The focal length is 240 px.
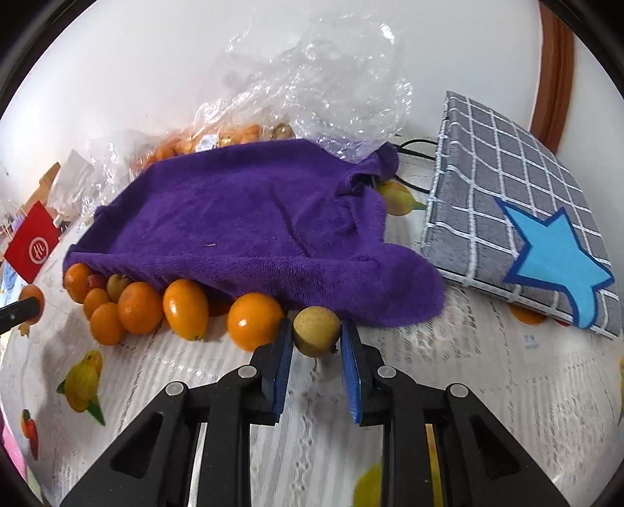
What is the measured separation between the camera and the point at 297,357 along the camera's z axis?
131mm

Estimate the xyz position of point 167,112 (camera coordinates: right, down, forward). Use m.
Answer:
(-0.338, -0.345, 0.388)

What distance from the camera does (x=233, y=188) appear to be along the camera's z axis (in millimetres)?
258

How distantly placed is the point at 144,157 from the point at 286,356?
473 millimetres

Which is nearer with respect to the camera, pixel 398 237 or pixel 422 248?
pixel 422 248

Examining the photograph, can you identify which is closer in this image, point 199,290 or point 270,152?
point 199,290

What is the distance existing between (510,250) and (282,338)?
6.93 inches

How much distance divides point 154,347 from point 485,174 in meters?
0.342

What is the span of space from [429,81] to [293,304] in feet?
1.448

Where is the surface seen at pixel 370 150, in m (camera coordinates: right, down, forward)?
(0.051, -0.108, 0.205)

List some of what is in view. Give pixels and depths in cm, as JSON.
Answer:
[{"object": "orange", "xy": [256, 320], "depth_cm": 12.0}, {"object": "small round tan fruit", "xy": [316, 332], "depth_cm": 10.6}, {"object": "blue star", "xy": [507, 208], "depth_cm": 17.4}]

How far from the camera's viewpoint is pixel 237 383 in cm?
6.6

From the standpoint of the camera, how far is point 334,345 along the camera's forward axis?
0.111 meters

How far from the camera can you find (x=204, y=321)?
13.6cm

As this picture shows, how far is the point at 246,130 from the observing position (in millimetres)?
340

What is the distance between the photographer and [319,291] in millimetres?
131

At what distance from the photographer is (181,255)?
141 millimetres

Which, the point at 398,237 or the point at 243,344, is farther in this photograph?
the point at 398,237
